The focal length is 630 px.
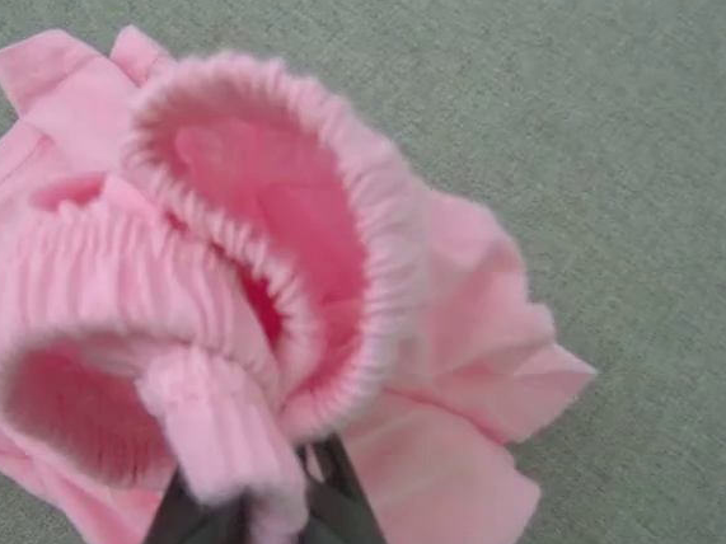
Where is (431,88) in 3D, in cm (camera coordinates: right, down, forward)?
(2.6, -7.3, 26.5)

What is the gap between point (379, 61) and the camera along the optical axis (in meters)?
0.267

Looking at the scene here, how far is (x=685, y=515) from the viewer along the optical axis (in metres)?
0.215

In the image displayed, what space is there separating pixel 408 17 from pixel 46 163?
161 mm

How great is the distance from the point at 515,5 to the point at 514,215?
10.1 cm

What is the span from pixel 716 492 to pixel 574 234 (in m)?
0.099

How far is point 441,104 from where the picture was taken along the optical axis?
26.2 cm

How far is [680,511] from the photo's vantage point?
21.5 centimetres

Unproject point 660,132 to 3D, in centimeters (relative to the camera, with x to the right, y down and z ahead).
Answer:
(11.5, -5.4, 26.8)

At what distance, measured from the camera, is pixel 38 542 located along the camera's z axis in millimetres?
204

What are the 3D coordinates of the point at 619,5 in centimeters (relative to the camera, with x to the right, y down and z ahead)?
(10.9, -11.4, 29.5)

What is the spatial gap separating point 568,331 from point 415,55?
127 millimetres

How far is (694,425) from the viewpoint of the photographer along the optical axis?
0.225m

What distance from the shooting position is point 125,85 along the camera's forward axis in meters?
0.238

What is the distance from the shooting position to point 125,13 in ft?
0.873

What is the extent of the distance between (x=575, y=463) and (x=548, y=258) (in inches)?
2.88

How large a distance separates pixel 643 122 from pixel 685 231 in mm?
48

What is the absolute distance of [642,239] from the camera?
0.815ft
